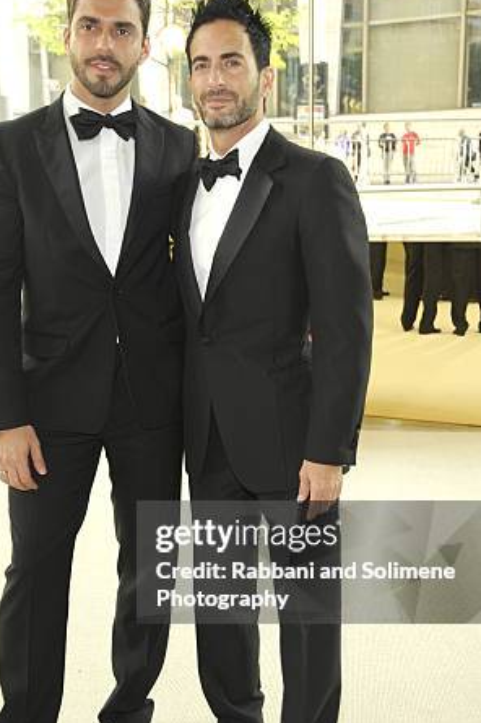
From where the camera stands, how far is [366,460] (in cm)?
486

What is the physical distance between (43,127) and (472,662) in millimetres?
1936

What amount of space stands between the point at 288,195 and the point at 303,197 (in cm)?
3

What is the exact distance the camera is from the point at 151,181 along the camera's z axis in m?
2.12

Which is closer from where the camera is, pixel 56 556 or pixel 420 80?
pixel 56 556

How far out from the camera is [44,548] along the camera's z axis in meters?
2.19

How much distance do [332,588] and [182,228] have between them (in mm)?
813

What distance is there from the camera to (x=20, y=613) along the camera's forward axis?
2.23m

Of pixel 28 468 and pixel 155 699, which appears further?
pixel 155 699

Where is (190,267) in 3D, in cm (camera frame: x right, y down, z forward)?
(-10, -19, 206)

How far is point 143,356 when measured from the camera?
84.4 inches

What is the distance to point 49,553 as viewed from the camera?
220 cm

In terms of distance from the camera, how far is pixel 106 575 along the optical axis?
3521 millimetres

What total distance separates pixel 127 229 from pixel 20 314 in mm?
296

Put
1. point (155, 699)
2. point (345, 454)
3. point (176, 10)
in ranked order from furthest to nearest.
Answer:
point (176, 10), point (155, 699), point (345, 454)

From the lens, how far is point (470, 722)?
2.61 meters

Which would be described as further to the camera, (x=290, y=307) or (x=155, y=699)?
(x=155, y=699)

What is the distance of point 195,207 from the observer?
209cm

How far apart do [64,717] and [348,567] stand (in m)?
1.36

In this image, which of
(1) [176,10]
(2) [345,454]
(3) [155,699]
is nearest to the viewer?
(2) [345,454]

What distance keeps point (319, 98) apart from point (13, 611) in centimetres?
723

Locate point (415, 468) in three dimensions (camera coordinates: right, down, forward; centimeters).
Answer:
(82, 50, 473)

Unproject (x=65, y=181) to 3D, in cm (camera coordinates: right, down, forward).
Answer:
(-36, -37, 207)
